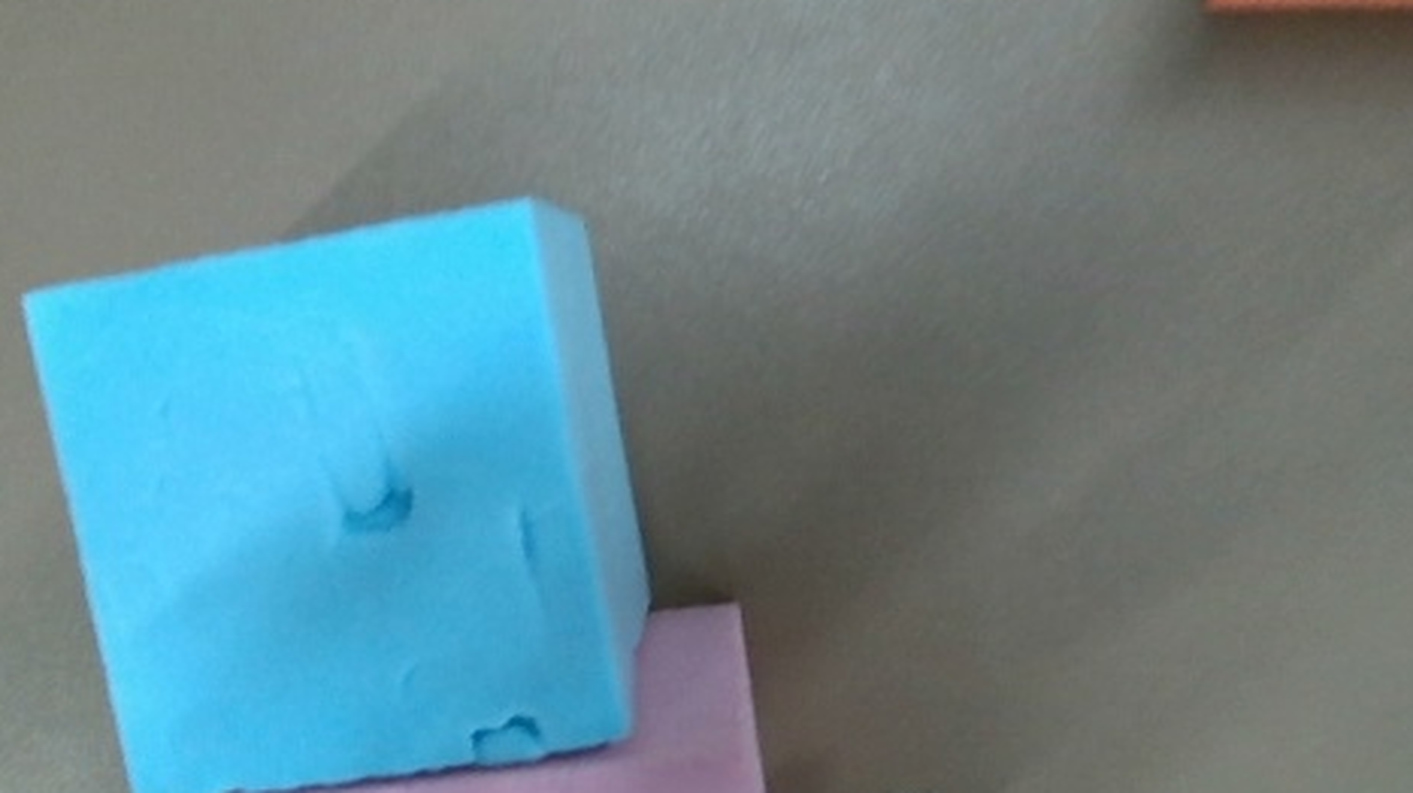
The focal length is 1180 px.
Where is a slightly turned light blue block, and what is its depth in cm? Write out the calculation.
Position in the image: (343, 464)
Edge pixels: (300, 243), (398, 773)
Size in the image = sqrt((398 - 300)^2 + (773 - 243)^2) = 539 px
True size: about 6.2 cm
Distance from the camera = focal length * true size / size in the image = 1180 * 6.2 / 539 = 13.6 cm
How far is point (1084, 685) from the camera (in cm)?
18.6
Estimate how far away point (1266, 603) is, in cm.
18.2
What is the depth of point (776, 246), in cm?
18.2
